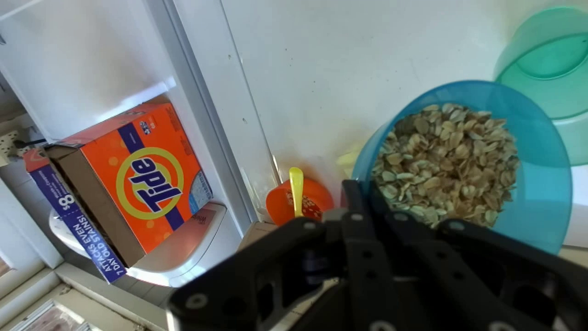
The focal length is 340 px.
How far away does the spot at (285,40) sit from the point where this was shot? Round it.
Approximately 17 in.
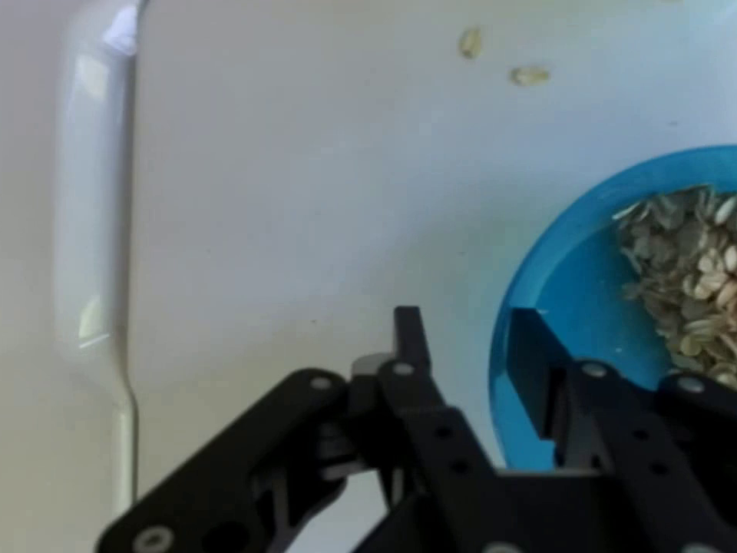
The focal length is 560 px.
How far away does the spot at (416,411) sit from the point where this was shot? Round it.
Approximately 4 in.
